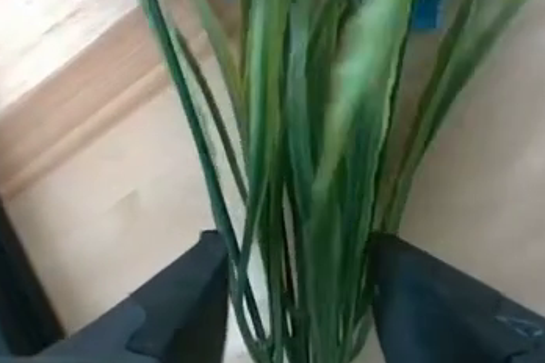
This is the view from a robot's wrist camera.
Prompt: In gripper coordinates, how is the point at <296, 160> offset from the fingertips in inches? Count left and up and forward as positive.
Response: [+0.1, +0.8, +0.0]

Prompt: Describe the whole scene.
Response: Long, narrow green leaves or stems rise in a bunch through the middle of the view, between two dark gripper fingers at the lower left and right. Behind them is a pale tan surface with a light brown band at the upper left. A small bit of something blue shows at the top edge.

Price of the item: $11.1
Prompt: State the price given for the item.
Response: $11.1

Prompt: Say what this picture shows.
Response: A bunch of long green grass-like leaves is seen between the two dark fingers of a gripper, against a pale tan surface.

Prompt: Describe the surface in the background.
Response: The background is a pale tan or beige surface with a light brown, wood-like band on one side.

